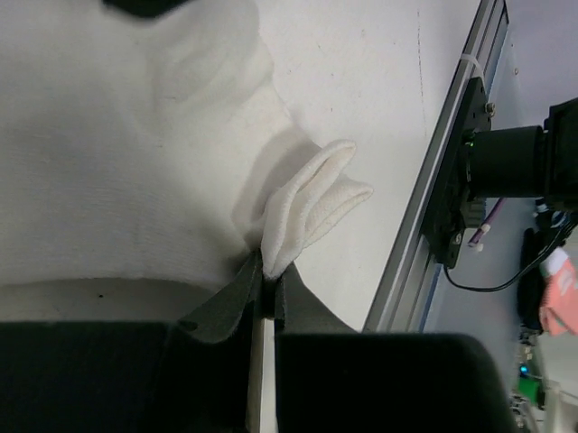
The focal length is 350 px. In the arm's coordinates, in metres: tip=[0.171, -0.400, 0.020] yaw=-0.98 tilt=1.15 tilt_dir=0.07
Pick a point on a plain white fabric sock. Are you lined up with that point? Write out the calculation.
Plain white fabric sock: pixel (155, 158)
Going straight down, the gripper lands at: (260, 259)
Gap right in the picture ≈ -0.050 m
Gap up in the picture ≈ 0.036 m
Picture right, in the arm's axes = (cos(yaw), sin(yaw)) = (cos(-0.98), sin(-0.98)) = (0.557, -0.830)
Picture up, in the arm's axes = (-sin(yaw), cos(yaw)) = (0.830, 0.557)
Move = gap right × picture right + gap up × picture up = -0.050 × (0.557, -0.830) + 0.036 × (0.830, 0.557) = (0.002, 0.062) m
New position = tip + move = (0.171, -0.400) + (0.002, 0.062) = (0.173, -0.338) m
Length of the move = √(0.002² + 0.062²) = 0.062 m
Lined up (within 0.02 m)? 0.062 ≥ 0.02, so no
